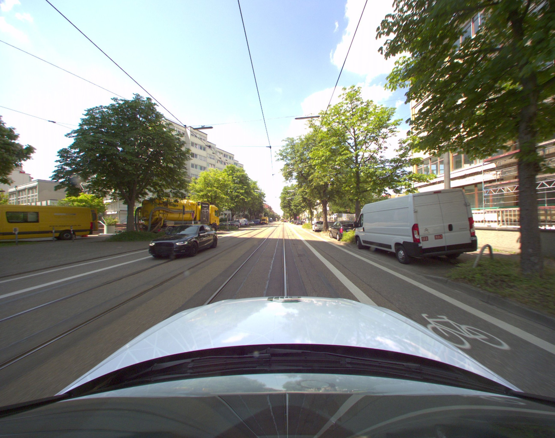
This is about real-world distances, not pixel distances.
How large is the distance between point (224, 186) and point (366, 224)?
29.6 m

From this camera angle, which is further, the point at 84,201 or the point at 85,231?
the point at 84,201

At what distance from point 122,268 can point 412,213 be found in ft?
32.2

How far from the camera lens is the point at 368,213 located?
1008 centimetres

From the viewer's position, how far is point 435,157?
24.8 feet

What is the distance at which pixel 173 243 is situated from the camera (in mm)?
8934

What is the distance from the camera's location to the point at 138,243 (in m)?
14.6

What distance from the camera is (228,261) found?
7.83m

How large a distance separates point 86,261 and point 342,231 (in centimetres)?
1455

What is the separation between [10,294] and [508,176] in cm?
2720

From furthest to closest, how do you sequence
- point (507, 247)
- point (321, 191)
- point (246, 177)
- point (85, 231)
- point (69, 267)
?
point (246, 177) → point (321, 191) → point (85, 231) → point (507, 247) → point (69, 267)

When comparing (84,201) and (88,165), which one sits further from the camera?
(84,201)

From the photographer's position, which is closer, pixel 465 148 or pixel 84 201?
pixel 465 148

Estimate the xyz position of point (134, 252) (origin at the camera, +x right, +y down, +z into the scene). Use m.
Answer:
(-8.06, 1.86, 11.40)

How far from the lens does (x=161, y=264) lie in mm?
7552

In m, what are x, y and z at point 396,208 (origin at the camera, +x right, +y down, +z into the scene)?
(4.25, -0.33, 7.67)

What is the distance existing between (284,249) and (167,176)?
542 inches

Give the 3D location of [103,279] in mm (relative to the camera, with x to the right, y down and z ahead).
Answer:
(-4825, 1665, 5636)

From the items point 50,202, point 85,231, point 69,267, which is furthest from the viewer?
point 50,202

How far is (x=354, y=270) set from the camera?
6473 millimetres

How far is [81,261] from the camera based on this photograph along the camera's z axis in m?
8.61

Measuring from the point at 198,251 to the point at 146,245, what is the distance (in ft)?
22.3

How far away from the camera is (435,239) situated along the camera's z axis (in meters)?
6.78
